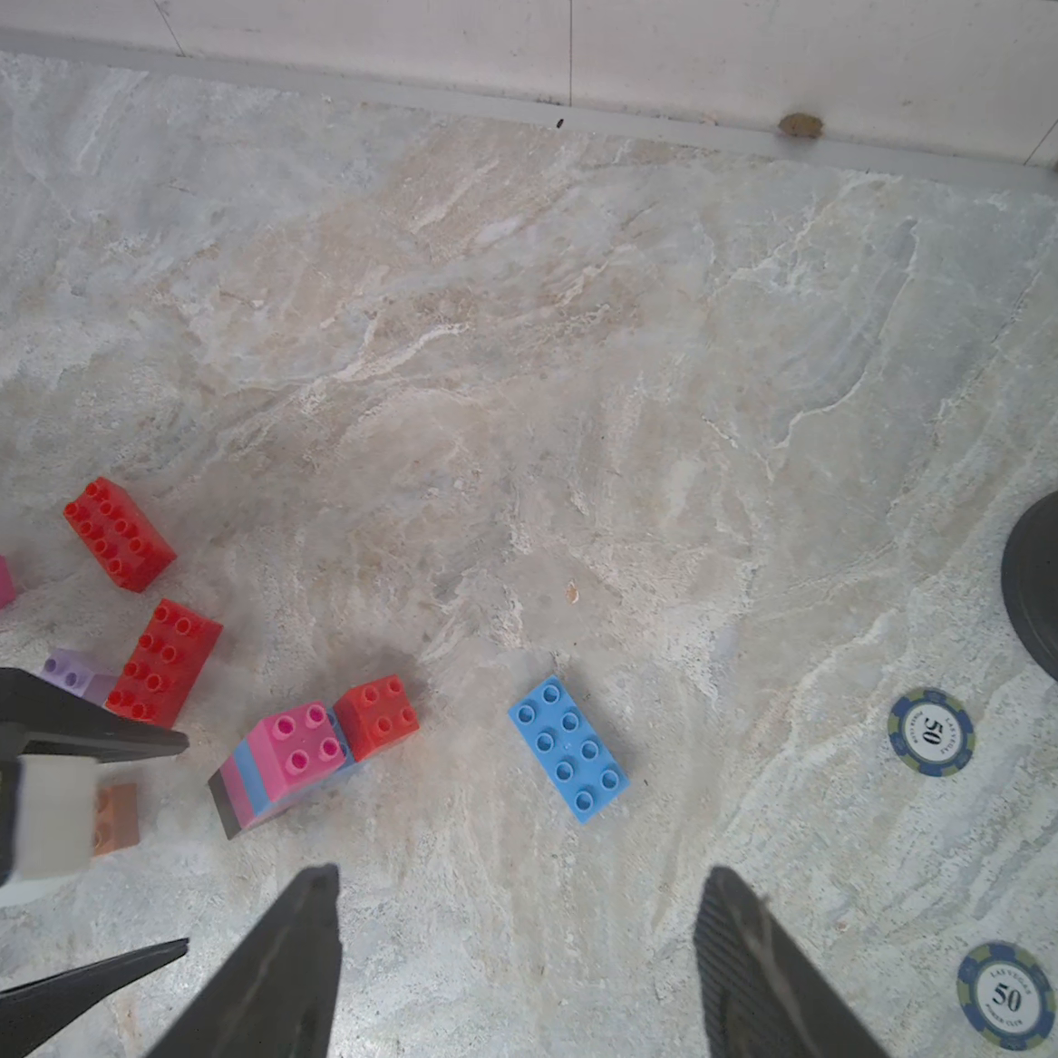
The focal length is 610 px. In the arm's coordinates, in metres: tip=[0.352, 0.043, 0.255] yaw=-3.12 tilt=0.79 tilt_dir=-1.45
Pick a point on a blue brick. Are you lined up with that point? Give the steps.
Blue brick: pixel (583, 772)
Where the gripper would land if lowered vertically: (560, 804)
Error right in the image ≈ 0.012 m
Error up in the image ≈ 0.015 m
Image right, in the arm's axes = (cos(yaw), sin(yaw)) = (cos(-3.12), sin(-3.12)) = (-1.000, -0.022)
Image up, in the arm's axes = (-sin(yaw), cos(yaw)) = (0.022, -1.000)
Move = error right · image right + error up · image up = 0.012 · (-1.000, -0.022) + 0.015 · (0.022, -1.000) = (-0.012, -0.015) m
Target = tip + move = (0.352, 0.043) + (-0.012, -0.015) = (0.340, 0.028) m
Distance to move = √((-0.012)² + (-0.015)²) = 0.019 m
Lined up (within 0.02 m)? 0.019 < 0.02, so yes
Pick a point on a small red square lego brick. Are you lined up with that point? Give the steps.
Small red square lego brick: pixel (106, 519)
Where the gripper would land if lowered vertically: (560, 804)
Error right in the image ≈ -0.275 m
Error up in the image ≈ 0.151 m
Image right, in the arm's axes = (cos(yaw), sin(yaw)) = (cos(-3.12), sin(-3.12)) = (-1.000, -0.022)
Image up, in the arm's axes = (-sin(yaw), cos(yaw)) = (0.022, -1.000)
Move = error right · image right + error up · image up = -0.275 · (-1.000, -0.022) + 0.151 · (0.022, -1.000) = (0.278, -0.145) m
Target = tip + move = (0.352, 0.043) + (0.278, -0.145) = (0.630, -0.102) m
Distance to move = √(0.278² + (-0.145)²) = 0.314 m
Lined up (within 0.02 m)? 0.314 ≥ 0.02, so no
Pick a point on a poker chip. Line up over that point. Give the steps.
Poker chip: pixel (928, 720)
Where the gripper would land if lowered vertically: (560, 804)
Error right in the image ≈ 0.190 m
Error up in the image ≈ 0.040 m
Image right, in the arm's axes = (cos(yaw), sin(yaw)) = (cos(-3.12), sin(-3.12)) = (-1.000, -0.022)
Image up, in the arm's axes = (-sin(yaw), cos(yaw)) = (0.022, -1.000)
Move = error right · image right + error up · image up = 0.190 · (-1.000, -0.022) + 0.040 · (0.022, -1.000) = (-0.189, -0.044) m
Target = tip + move = (0.352, 0.043) + (-0.189, -0.044) = (0.163, -0.001) m
Distance to move = √((-0.189)² + (-0.044)²) = 0.194 m
Already lined up (within 0.02 m)? 0.194 ≥ 0.02, so no
